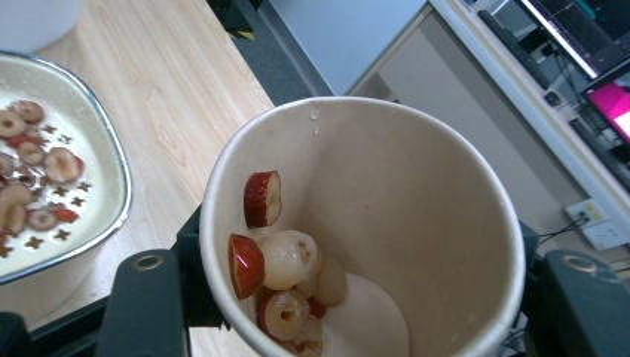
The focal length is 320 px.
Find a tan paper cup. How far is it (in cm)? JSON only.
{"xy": [394, 195], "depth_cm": 12.1}
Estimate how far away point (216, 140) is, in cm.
41.5
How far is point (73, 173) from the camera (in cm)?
20.0
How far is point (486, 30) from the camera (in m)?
1.28
